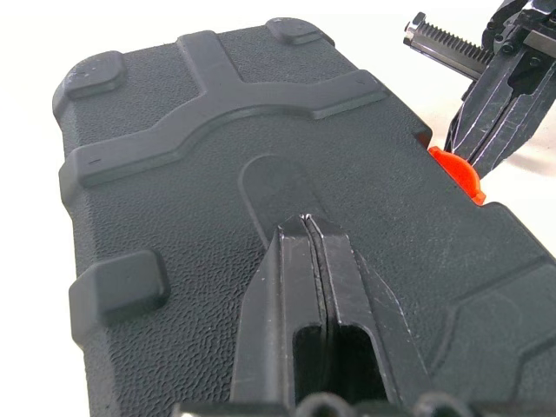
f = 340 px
[request] quick q: pixel (428, 346) under 140 mm from the cam?
[reply] yes
[request] What's the camera depth reading for pixel (388, 208) in mm?
[reply] 120 mm
[request] What's the depth to pixel (174, 147) in mm?
[reply] 129 mm
